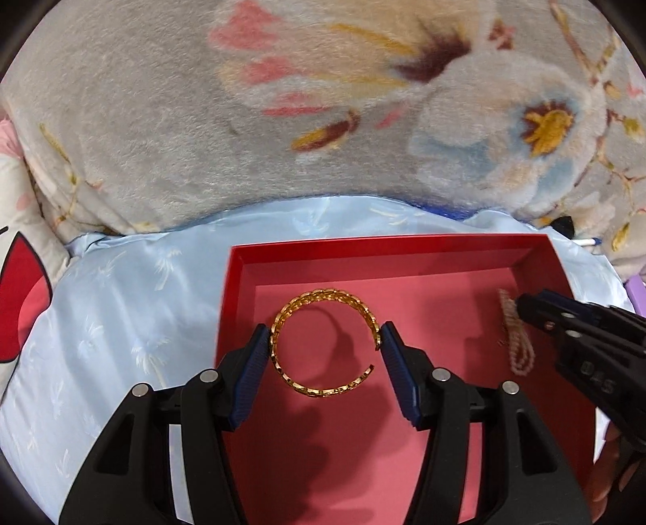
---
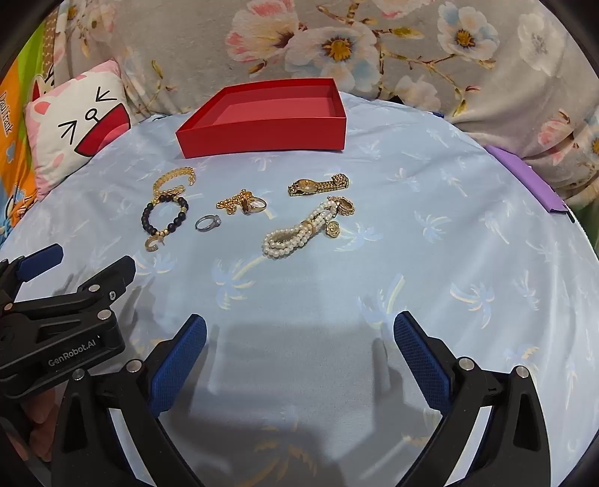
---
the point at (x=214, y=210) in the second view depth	213 millimeters.
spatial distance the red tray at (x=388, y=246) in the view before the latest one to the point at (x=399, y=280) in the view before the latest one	41 millimeters.
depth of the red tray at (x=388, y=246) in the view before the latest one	151 millimeters.
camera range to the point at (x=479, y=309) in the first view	164 millimeters.
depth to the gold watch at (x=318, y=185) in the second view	232 millimeters.
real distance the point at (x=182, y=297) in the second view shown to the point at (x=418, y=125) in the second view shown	467 millimeters.
